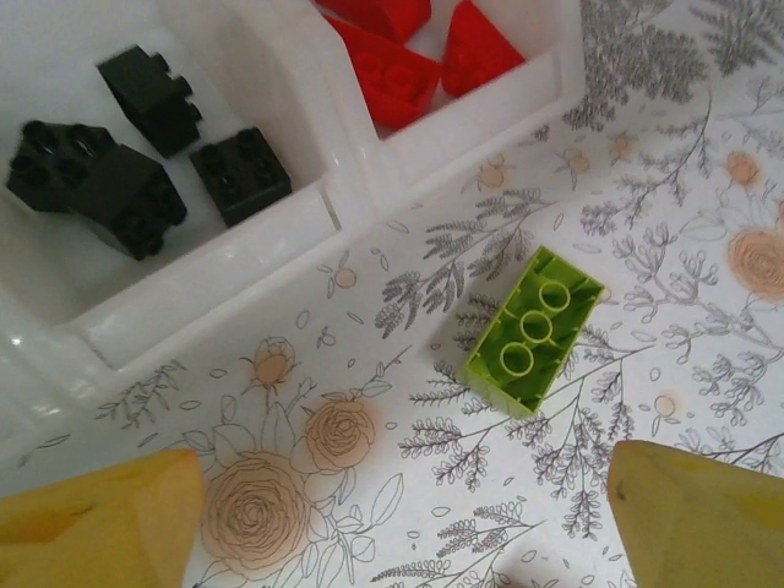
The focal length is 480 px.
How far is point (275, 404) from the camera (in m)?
0.188
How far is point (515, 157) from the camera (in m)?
0.241
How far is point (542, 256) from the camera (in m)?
0.201
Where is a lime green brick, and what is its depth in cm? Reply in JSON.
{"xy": [512, 366], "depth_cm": 18.7}
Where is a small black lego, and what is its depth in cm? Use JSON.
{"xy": [243, 177], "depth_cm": 19.7}
